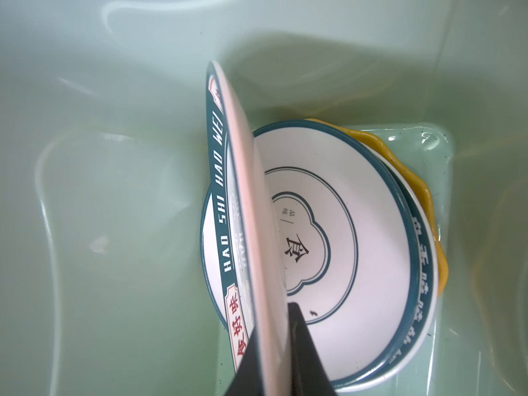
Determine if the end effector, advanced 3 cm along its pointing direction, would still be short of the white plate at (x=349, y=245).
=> Yes
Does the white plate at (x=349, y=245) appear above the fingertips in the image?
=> Yes.
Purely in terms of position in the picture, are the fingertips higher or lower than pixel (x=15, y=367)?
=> The fingertips are higher in the picture.
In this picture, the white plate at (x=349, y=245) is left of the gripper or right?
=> Right, no doubt.
